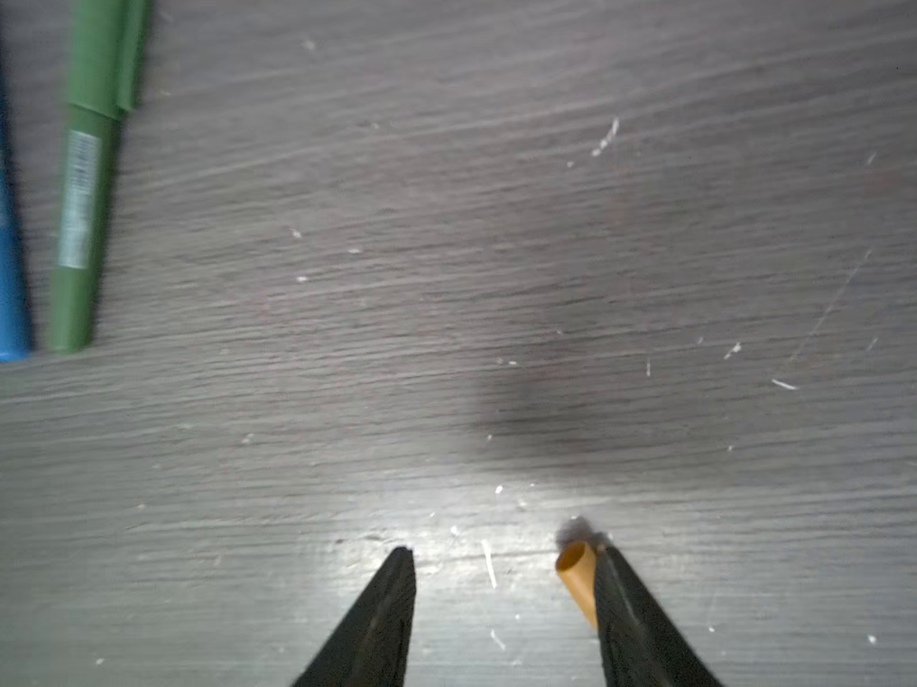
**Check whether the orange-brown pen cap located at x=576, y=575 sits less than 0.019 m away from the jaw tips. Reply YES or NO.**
NO

